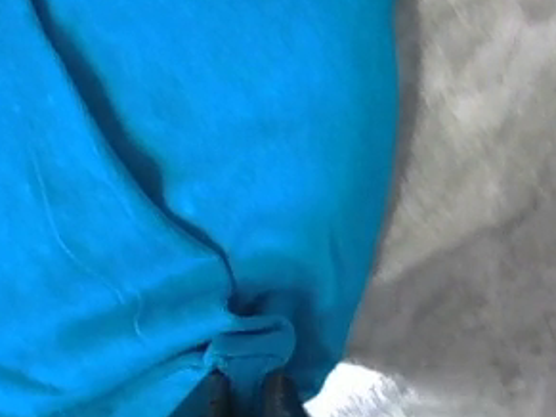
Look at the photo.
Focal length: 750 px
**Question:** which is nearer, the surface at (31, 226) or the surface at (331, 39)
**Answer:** the surface at (331, 39)

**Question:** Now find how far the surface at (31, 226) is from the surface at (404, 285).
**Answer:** 8.3 cm

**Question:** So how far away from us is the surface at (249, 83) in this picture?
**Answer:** 14.5 cm

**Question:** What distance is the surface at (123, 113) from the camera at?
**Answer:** 15.6 cm

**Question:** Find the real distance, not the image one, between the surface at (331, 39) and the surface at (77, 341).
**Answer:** 8.8 cm

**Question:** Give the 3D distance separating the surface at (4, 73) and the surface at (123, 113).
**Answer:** 2.8 cm

